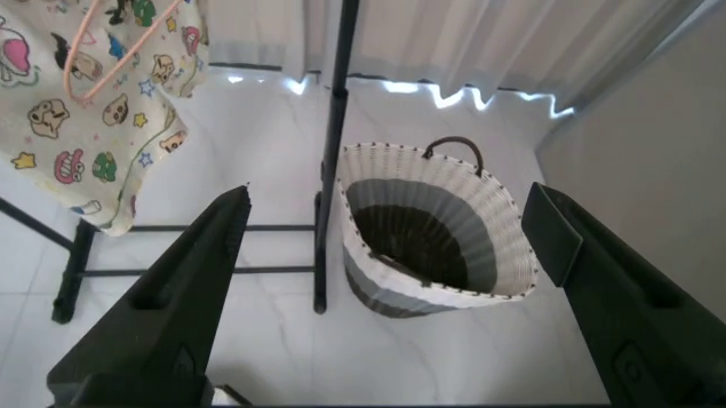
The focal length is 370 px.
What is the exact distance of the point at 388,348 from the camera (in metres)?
1.135

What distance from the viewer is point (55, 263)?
1077 millimetres

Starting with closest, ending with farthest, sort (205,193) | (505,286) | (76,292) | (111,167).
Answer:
1. (111,167)
2. (505,286)
3. (76,292)
4. (205,193)

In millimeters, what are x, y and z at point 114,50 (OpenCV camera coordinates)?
(-327, -202, 481)

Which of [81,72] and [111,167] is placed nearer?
[81,72]

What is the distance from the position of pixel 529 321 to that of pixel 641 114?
74.8cm

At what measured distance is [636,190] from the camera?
116.6 centimetres

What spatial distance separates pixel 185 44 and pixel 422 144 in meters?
1.023

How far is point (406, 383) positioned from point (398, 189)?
57.9cm

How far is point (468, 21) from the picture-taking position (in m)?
1.294

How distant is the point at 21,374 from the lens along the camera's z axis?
95.3 centimetres

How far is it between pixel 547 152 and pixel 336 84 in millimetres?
1231

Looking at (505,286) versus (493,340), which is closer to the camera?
(505,286)

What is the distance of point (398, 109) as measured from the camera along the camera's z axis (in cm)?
154.0

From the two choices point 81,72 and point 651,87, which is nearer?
point 81,72

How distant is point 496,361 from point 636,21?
1.266 metres

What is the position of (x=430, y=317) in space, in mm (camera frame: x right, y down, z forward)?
(215, 363, 1191)

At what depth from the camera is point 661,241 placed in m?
1.093

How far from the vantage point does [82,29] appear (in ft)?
1.348

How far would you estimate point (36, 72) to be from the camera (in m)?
0.398

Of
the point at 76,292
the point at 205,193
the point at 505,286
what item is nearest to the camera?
the point at 505,286

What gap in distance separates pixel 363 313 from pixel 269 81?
972 mm

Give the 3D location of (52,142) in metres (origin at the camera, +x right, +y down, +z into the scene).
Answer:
(-0.377, -0.075, 0.441)
